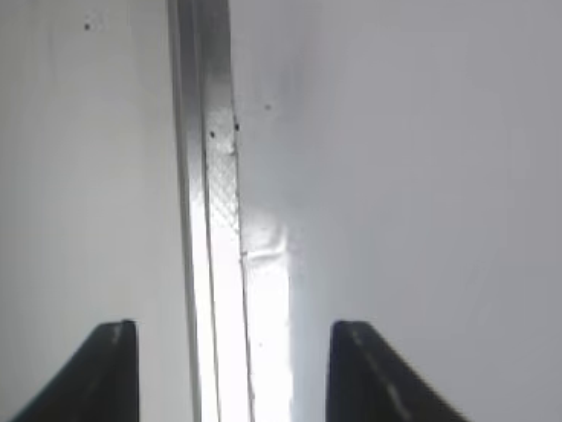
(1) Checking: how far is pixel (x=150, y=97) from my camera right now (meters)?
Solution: 0.236 m.
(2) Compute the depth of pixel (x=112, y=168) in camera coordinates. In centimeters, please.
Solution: 23.9 cm.
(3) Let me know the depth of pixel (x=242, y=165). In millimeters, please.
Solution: 245 mm.
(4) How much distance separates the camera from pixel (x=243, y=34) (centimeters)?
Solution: 23.7 cm.
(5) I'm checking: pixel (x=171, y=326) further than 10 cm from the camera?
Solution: Yep.
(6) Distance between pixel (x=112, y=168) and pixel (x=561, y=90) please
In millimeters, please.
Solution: 150 mm.
